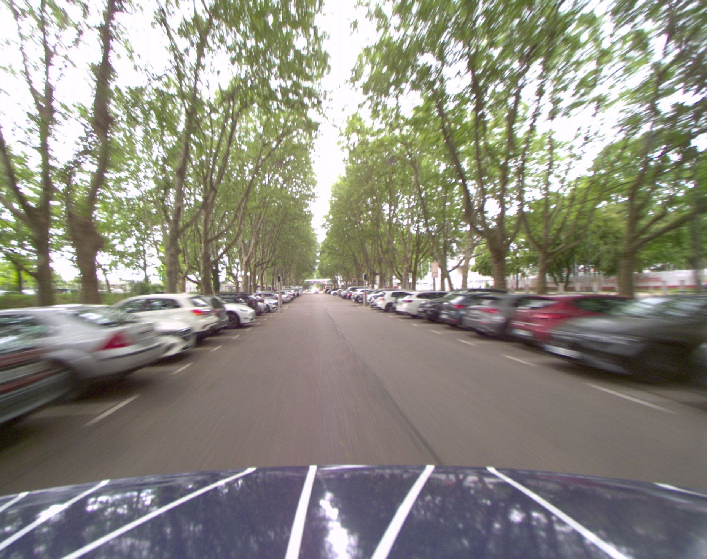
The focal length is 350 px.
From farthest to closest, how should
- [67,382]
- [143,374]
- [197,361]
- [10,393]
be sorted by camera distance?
1. [197,361]
2. [143,374]
3. [67,382]
4. [10,393]

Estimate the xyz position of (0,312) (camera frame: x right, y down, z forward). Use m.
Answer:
(-20.44, 1.88, 17.72)

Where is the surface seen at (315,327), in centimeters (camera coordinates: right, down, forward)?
(-175, 210, 1497)

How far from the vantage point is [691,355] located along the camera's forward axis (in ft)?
19.1

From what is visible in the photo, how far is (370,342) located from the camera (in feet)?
35.2

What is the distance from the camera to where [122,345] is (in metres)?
4.94

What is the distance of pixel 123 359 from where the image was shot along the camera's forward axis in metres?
4.82

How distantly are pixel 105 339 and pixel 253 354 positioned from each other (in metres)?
4.36

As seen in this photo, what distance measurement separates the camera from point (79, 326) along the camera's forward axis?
192 inches

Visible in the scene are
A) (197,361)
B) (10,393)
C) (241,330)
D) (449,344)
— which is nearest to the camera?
(10,393)

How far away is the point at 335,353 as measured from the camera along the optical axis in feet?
29.4

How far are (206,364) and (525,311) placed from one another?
8.10 m

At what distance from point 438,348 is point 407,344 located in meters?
1.02

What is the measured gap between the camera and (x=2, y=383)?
3.11 m

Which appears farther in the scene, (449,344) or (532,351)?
(449,344)

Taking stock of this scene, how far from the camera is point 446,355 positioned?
890 cm

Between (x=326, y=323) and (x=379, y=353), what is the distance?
8.16 metres

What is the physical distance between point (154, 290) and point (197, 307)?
26614 millimetres

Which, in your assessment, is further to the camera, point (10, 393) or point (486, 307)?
point (486, 307)

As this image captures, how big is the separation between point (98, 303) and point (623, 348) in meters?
14.2

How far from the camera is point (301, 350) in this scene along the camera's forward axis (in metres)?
9.46

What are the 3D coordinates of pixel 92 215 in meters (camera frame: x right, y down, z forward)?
(-9.06, -2.22, 11.09)

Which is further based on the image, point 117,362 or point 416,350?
point 416,350
